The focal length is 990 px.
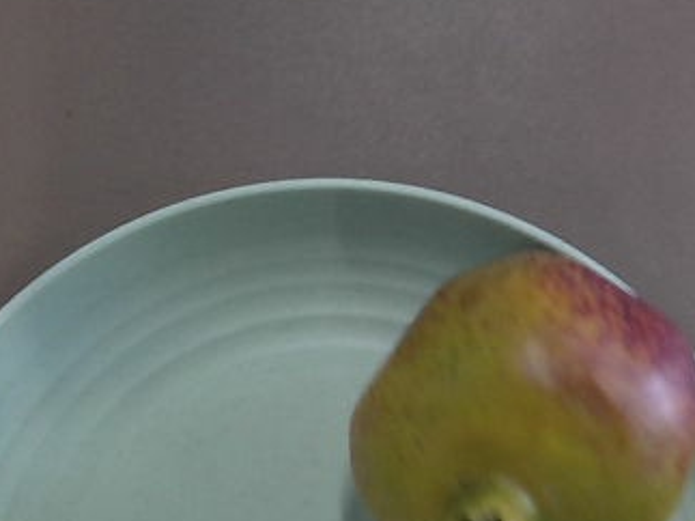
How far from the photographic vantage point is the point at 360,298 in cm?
26.7

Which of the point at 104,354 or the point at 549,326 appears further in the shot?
the point at 104,354

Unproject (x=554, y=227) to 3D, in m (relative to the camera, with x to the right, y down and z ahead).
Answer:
(0.058, -0.009, 0.277)

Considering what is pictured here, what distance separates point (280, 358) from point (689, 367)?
10.6 centimetres

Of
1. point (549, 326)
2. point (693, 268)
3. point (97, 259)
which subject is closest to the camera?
point (549, 326)

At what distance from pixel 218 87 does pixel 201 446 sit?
0.333ft

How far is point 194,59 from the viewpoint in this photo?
290 mm

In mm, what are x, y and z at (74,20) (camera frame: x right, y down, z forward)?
(-78, -69, 293)

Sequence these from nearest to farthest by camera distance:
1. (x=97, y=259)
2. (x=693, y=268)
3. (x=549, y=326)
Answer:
(x=549, y=326)
(x=97, y=259)
(x=693, y=268)

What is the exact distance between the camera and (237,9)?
29.2 cm

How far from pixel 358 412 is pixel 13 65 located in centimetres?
14.5

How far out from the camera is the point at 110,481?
0.858ft

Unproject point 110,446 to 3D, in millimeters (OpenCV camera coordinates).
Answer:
(-62, 49, 262)

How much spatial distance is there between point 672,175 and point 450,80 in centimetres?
6.8

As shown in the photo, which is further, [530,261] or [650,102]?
[650,102]

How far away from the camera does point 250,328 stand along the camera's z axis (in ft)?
0.88

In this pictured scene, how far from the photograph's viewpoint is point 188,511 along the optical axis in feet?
0.86

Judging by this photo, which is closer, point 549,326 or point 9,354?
point 549,326

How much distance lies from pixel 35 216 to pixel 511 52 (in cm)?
14.2

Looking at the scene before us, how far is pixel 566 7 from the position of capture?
0.29m

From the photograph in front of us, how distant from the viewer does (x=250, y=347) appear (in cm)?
26.7

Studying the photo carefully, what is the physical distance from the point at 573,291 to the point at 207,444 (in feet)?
0.35

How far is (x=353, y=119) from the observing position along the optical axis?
28.5 centimetres
